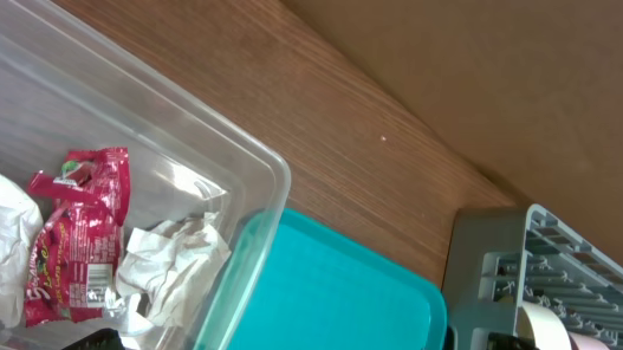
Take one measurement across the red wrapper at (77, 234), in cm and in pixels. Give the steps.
Physical size ≈ 12.5 cm
Edges: (75, 322), (80, 152)
Size in pixels = √((80 - 75)² + (322 - 152)²) = 170 px
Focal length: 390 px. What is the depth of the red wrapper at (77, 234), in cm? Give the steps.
Depth = focal length · physical size / size in pixels = 390 · 12.5 / 170 = 28.7 cm
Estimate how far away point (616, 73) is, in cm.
36.7
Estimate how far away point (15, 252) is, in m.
0.250
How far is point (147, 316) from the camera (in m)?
0.292
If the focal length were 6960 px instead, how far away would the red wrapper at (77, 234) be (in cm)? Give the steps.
Depth = focal length · physical size / size in pixels = 6960 · 12.5 / 170 = 511.8 cm
